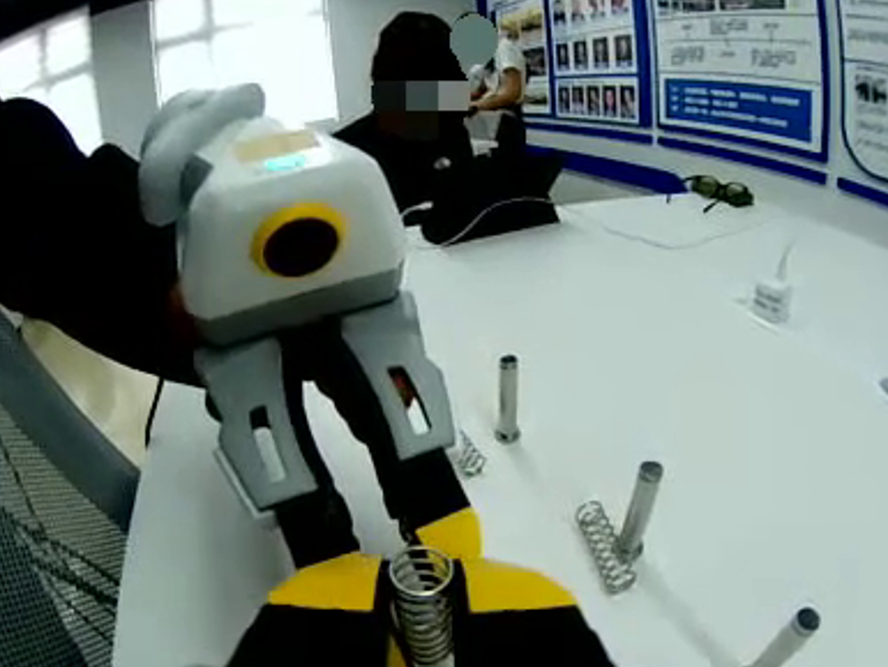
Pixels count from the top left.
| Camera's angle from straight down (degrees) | 63 |
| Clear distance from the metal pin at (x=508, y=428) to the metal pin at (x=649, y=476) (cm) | 10.5 |
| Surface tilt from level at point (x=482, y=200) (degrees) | 85 |
